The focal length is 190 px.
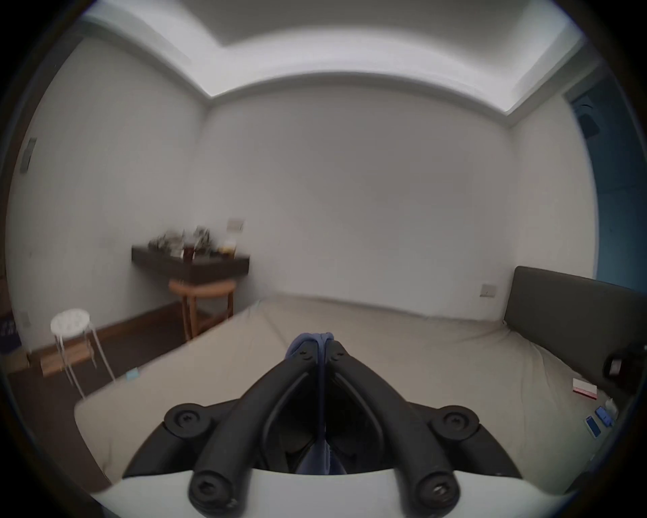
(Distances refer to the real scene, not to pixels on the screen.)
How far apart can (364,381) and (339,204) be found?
1.370 metres

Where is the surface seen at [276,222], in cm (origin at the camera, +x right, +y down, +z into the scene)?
(-37.2, -29.2, 145.2)

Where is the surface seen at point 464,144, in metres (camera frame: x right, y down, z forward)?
(1.173, -0.968, 1.122)

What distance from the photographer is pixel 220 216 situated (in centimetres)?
154.2

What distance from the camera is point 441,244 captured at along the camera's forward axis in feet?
4.091

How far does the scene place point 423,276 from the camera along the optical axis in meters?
1.291

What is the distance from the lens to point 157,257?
1.008 m

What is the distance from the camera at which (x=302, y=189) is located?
1395 millimetres

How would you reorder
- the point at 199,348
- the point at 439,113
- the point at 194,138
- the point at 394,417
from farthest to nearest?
1. the point at 194,138
2. the point at 439,113
3. the point at 199,348
4. the point at 394,417

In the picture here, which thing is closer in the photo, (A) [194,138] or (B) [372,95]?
(B) [372,95]

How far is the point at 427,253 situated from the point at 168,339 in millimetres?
2203

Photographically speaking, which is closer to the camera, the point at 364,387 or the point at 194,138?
the point at 364,387

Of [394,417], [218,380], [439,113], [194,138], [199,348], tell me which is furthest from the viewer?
[194,138]

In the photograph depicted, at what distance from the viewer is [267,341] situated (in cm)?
76.2

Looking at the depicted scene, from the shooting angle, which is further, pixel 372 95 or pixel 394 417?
pixel 372 95

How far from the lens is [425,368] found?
0.644 meters

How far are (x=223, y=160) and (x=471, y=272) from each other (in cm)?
237.1

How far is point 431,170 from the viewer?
1.209 metres

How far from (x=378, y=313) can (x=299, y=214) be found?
3.049 ft

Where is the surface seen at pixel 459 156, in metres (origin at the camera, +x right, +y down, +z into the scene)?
(1.089, -0.831, 1.148)

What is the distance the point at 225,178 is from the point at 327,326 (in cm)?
152.5

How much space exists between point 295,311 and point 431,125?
5.825 feet

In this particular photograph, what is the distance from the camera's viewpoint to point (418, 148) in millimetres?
1208
